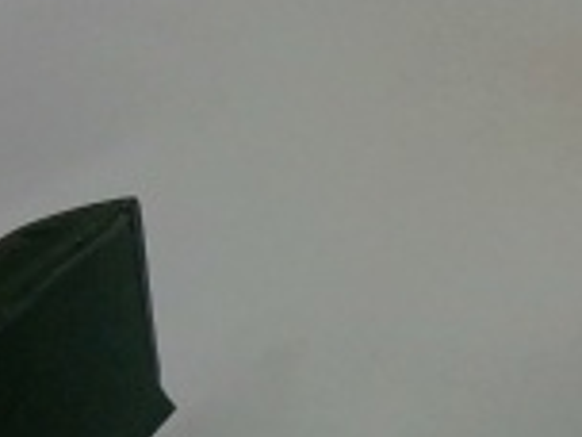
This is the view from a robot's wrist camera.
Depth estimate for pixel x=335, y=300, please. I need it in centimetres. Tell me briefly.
Maybe 20.7 cm.
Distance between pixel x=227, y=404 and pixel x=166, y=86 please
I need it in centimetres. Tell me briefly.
12.8 cm or so.
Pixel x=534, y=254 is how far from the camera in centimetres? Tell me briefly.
21.6 cm or so.
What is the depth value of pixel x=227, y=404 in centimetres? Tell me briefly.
Depth: 18.6 cm.
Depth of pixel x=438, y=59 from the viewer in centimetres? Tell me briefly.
Estimated at 29.2 cm.
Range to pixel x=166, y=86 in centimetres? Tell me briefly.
Its depth is about 28.1 cm.
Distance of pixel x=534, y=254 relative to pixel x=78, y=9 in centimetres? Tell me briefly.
About 19.1 cm.
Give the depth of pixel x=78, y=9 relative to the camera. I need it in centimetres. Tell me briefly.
The depth is 31.8 cm.
